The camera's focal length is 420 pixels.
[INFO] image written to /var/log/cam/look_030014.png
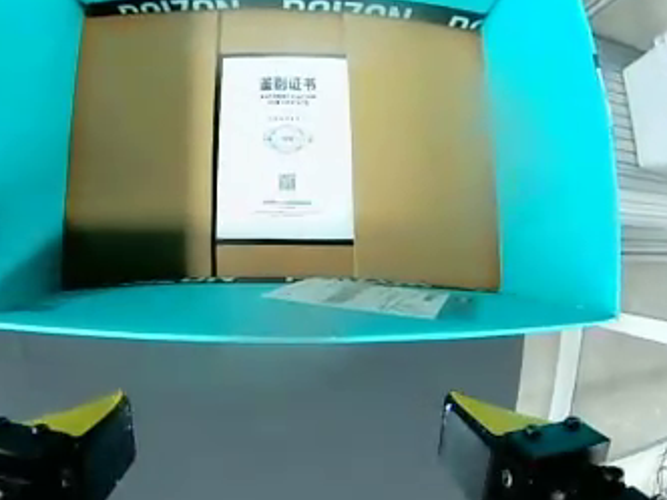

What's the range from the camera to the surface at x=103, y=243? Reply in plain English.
Estimated at 12.8 in.
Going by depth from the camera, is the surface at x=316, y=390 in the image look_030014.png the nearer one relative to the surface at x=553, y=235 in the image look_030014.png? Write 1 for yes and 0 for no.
0
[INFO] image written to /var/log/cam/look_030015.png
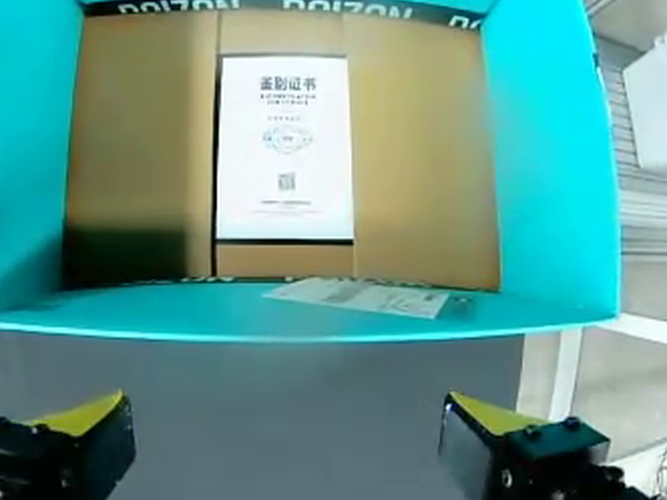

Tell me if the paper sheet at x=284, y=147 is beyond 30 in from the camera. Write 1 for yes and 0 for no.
0
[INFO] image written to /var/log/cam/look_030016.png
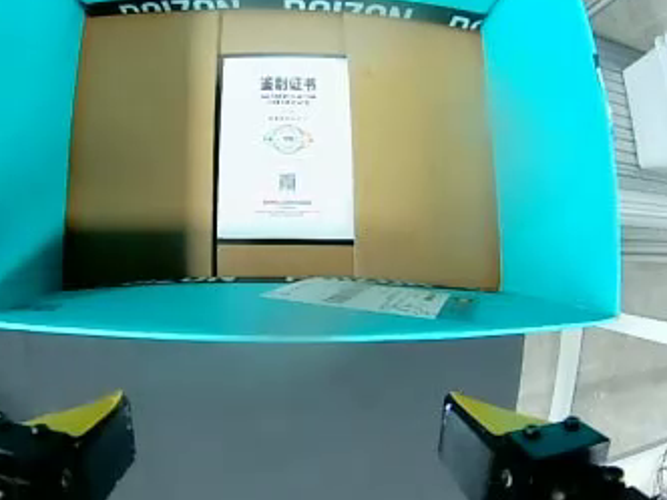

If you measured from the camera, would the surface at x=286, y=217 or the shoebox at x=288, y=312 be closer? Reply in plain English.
I'd say the shoebox at x=288, y=312.
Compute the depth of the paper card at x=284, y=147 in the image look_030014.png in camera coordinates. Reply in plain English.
The depth is 13.5 in.
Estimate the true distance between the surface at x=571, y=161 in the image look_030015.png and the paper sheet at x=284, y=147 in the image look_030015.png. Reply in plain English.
Roughly 8.9 in in a straight line.
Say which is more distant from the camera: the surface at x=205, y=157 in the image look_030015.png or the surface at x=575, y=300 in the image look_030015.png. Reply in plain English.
The surface at x=205, y=157 in the image look_030015.png sits farther back.
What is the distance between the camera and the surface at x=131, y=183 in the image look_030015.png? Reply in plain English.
The depth is 12.9 in.
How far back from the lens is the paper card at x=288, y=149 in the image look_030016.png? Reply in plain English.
Approximately 13.6 in.
